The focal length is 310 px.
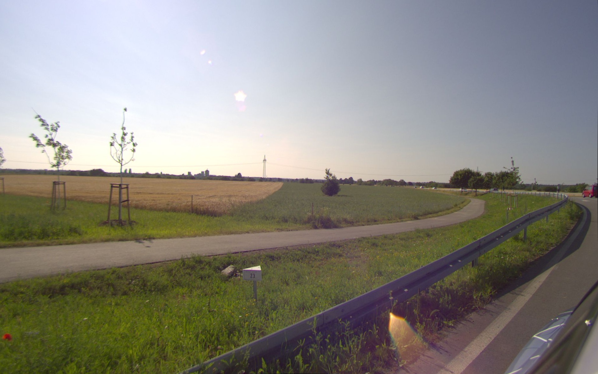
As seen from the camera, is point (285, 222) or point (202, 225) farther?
point (285, 222)

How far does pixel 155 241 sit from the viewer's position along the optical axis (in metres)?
9.82

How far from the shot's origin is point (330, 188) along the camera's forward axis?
247 ft

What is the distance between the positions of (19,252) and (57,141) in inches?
581

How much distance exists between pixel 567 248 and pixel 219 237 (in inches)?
393

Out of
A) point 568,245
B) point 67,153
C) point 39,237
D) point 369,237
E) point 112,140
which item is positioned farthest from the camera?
point 67,153

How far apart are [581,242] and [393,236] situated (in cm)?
632

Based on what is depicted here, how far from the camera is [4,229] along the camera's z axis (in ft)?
31.8

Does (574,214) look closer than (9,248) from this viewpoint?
No

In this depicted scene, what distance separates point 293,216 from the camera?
1781cm

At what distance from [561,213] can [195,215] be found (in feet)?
59.3

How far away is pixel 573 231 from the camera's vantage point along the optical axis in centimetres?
980

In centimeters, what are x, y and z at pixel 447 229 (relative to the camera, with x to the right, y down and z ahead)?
(866, 255, 1761)

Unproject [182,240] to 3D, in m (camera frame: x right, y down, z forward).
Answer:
(-3.70, 1.80, 10.16)

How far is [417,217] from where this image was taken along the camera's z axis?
85.4ft

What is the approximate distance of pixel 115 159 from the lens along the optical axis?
45.3ft

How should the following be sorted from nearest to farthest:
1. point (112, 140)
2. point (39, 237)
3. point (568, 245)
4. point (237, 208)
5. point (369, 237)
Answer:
point (568, 245) → point (39, 237) → point (369, 237) → point (112, 140) → point (237, 208)

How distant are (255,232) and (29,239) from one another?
23.7 feet

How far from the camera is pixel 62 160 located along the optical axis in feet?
65.8

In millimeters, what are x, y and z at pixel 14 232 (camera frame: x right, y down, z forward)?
(-8421, 1403, 9268)

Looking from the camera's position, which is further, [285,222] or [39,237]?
[285,222]

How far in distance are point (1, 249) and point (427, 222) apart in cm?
2238

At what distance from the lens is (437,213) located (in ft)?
104
